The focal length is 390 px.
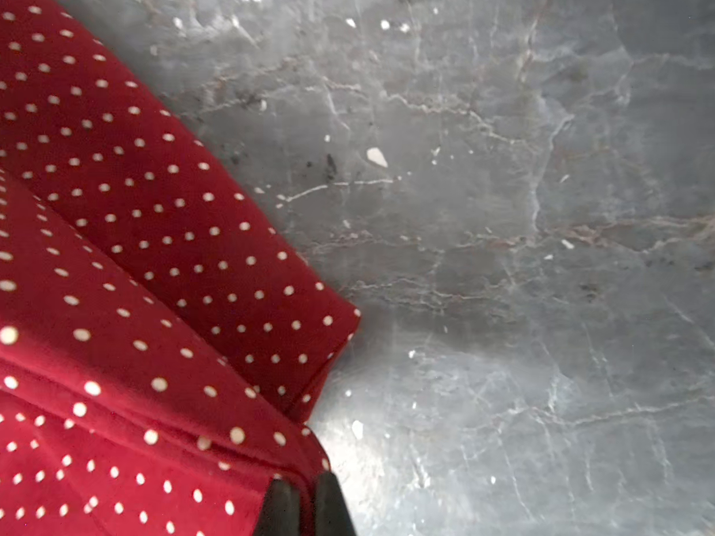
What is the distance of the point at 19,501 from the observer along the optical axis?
14.9cm

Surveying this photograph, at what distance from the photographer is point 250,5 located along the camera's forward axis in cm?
15.7

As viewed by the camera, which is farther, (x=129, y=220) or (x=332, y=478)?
(x=129, y=220)

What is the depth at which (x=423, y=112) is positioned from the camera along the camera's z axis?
0.153 metres

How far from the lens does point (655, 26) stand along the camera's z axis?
0.470 ft

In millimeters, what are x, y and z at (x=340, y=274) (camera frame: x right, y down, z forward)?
(-8, 2, 160)

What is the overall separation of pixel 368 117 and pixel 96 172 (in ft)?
0.372

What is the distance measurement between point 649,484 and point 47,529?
237 mm

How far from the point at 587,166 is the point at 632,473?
4.12 inches

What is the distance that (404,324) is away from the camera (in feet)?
0.522

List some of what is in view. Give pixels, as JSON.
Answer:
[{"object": "red polka-dot skirt", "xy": [14, 282]}]

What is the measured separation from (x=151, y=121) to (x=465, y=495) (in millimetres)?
192

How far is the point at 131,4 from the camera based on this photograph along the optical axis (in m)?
0.162

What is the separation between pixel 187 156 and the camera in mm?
152

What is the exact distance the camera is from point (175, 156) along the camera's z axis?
0.151 metres

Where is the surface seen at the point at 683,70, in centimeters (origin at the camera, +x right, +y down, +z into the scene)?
(10.6, -6.1, 14.4)

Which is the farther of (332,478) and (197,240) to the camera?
(197,240)
